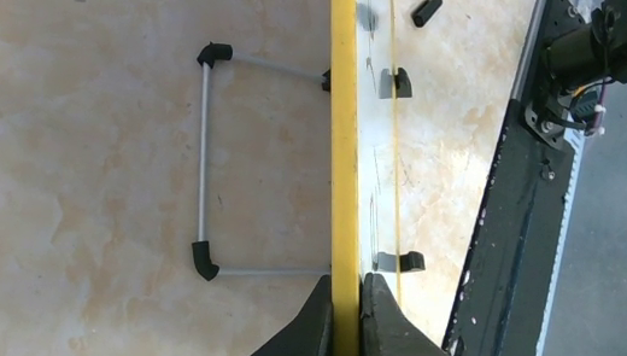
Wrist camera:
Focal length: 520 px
Order the spot at column 292, row 281 and the spot at column 159, row 321 by distance to the camera: which is closest?
the spot at column 159, row 321
Given 310 millimeters, is the spot at column 423, row 251 nearer the camera than that?
no
how far away is the spot at column 482, row 71 from the camera in this shot
531 millimeters
